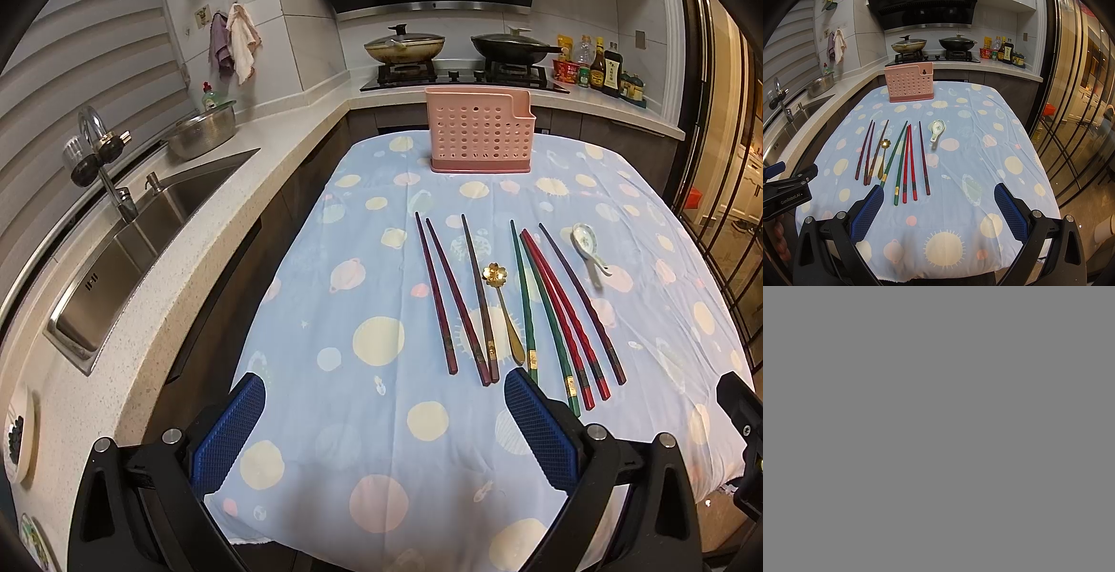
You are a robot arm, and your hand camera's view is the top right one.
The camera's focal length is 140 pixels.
How far is the white ceramic spoon seen at (937, 128) away from the pink perforated utensil holder seen at (910, 85), in inches?
Around 9.0 inches, point to point.
How far is the spot at (979, 94) away from the gold flower-bowled spoon seen at (883, 154), in inches?
Around 18.6 inches, point to point.
How far is the spot at (1035, 112) away from the spot at (849, 217), in inches?
Around 55.3 inches, point to point.
How far is the spot at (1026, 173) away from the spot at (1000, 142), in inches?
Around 4.5 inches, point to point.
How far is the spot at (914, 103) away from the spot at (977, 196), in inches?
Around 15.9 inches, point to point.
Where along the depth axis is the gold flower-bowled spoon seen at (883, 154), counting from the camera, in inches?
Roughly 12.8 inches from the viewpoint.
